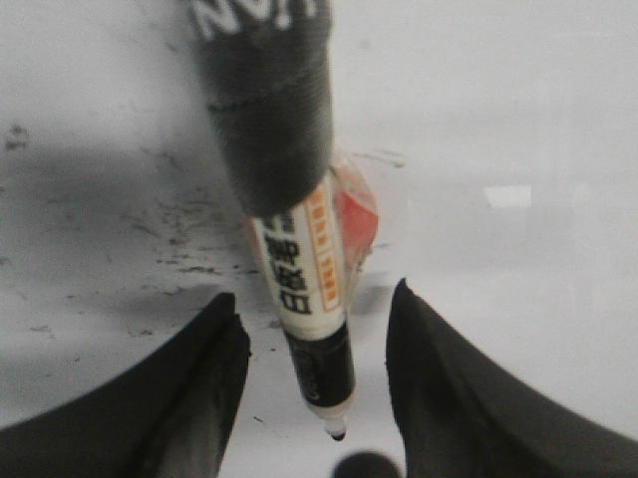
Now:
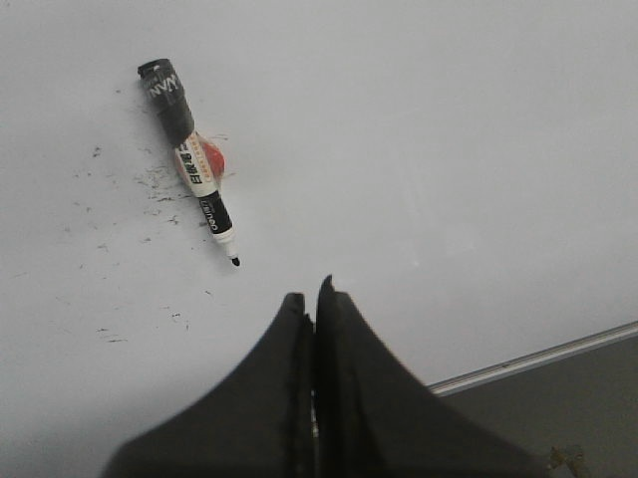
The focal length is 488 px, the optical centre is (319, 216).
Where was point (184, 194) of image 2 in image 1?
[249, 267]
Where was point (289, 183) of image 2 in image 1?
[512, 285]
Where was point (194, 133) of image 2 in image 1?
[327, 180]
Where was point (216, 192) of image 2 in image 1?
[341, 329]
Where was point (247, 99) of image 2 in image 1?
[515, 65]
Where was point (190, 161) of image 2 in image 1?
[294, 262]
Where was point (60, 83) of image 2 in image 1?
out of view
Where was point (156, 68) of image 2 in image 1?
out of view
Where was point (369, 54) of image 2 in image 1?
out of view
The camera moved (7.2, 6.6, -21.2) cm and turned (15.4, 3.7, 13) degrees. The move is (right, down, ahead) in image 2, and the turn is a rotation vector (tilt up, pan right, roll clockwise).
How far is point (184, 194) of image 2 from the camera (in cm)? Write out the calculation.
Match in image 1: (249, 267)
Lens distortion: small
Corrected for the turn = (249, 267) rotated by (-15.4, -3.7, -13) degrees = (240, 427)
Parallax in y = 427 − 194 = 233 px
Pixels from centre = 427 − 216 = 211 px
Depth = (focal length × move down − pixels from centre × move ahead) ÷ parallax = (488 × 6.6 − 211 × (-21.2)) ÷ 233 = (3220.8 − (-4473.2)) ÷ 233 = 7694 ÷ 233 = 33.0 cm
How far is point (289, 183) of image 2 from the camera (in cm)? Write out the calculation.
Match in image 1: (512, 285)
Lens distortion: small
Corrected for the turn = (512, 285) rotated by (-15.4, -3.7, -13) degrees = (514, 377)
Parallax in x = 514 − 289 = 225 px
Pixels from centre = 514 − 319 = 195 px
Depth = (focal length × move right − pixels from centre × move ahead) ÷ parallax = (488 × 7.2 − 195 × (-21.2)) ÷ 225 = (3513.6 − (-4134)) ÷ 225 = 7647.6 ÷ 225 = 34.0 cm
